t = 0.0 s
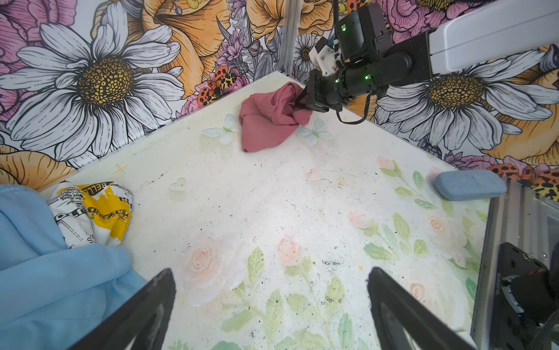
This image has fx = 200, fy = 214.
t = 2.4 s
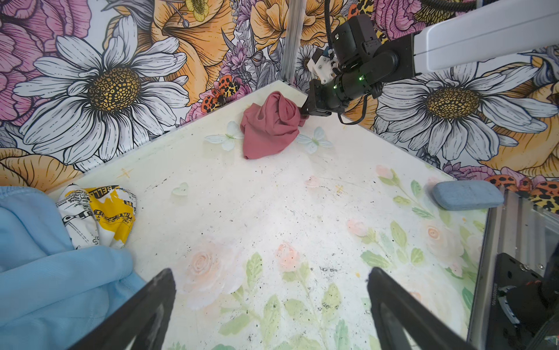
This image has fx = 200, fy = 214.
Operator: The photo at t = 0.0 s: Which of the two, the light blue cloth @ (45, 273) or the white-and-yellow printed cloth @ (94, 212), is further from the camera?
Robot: The white-and-yellow printed cloth.
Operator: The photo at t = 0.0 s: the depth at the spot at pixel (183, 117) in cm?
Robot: Around 55.5 cm.
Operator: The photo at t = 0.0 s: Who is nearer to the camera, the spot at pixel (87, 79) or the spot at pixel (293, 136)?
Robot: The spot at pixel (87, 79).
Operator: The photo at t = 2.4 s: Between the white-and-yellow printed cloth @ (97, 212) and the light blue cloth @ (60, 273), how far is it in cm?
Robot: Around 10.2 cm.
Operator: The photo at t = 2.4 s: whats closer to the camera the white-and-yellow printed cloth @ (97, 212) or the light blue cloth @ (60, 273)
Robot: The light blue cloth.
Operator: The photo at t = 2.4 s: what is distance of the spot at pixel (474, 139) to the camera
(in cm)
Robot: Around 50.9 cm.
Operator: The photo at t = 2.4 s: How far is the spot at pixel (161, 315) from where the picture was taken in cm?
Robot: Around 8.4 cm.
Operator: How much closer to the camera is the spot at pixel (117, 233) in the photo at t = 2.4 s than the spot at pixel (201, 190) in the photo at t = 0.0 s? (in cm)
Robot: 8.1 cm.
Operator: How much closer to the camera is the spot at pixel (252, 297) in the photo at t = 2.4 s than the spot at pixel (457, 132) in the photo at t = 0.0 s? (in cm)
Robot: 21.3 cm.
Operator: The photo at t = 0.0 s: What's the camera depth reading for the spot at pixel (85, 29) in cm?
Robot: Around 33.4 cm.
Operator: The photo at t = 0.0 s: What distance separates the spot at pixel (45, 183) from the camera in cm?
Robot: Around 40.7 cm.
